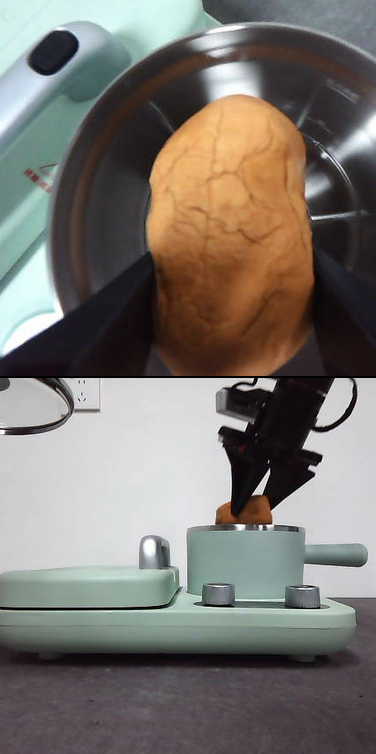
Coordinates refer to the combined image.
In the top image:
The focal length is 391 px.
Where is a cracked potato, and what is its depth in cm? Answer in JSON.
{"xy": [230, 237], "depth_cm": 9.9}
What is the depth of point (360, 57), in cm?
15.3
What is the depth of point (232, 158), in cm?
10.9
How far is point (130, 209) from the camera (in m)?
0.173
